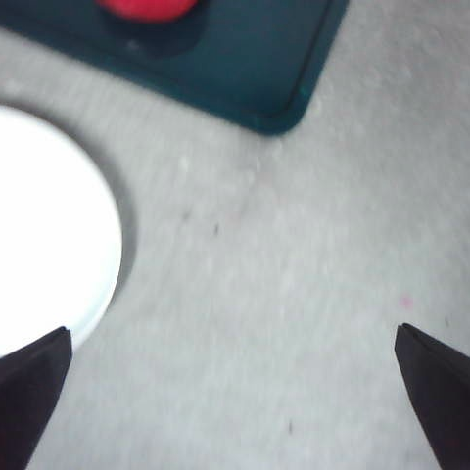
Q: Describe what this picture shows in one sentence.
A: A blurry view down onto a grey surface shows part of a white round plate on the left, a dark teal tray with a red rounded object at the top, and two dark gripper fingers at the lower edges.
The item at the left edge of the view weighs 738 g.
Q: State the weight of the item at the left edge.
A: 738 g
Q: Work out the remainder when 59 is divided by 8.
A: 3
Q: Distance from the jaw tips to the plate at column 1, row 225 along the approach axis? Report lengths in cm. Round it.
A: about 18 cm
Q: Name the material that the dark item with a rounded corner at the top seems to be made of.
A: Probably plastic
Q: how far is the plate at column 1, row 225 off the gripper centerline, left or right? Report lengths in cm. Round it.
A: 16 cm left
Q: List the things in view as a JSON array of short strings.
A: ["white round plate", "dark teal tray", "red rounded object", "grey surface", "two dark gripper fingers"]
